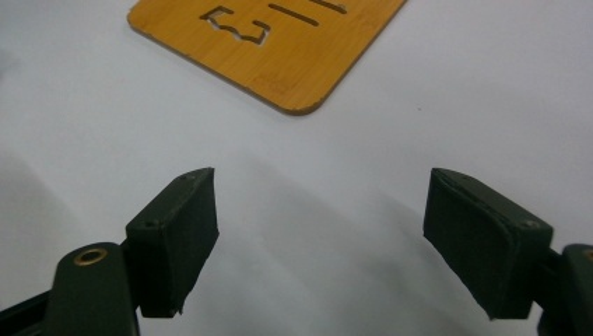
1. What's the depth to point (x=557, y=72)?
13.9cm
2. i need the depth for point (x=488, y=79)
14.2cm
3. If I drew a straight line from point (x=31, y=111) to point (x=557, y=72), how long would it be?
26.7cm
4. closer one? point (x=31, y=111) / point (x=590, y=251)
Point (x=590, y=251)
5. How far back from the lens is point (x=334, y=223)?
12.1cm
